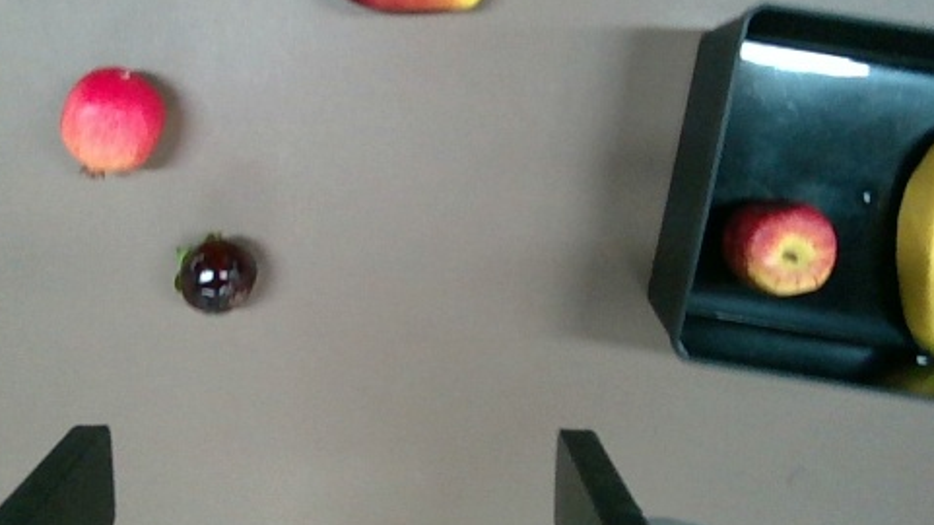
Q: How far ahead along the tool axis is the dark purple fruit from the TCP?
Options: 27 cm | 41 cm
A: 41 cm
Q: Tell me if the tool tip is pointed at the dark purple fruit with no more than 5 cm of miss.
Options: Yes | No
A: No
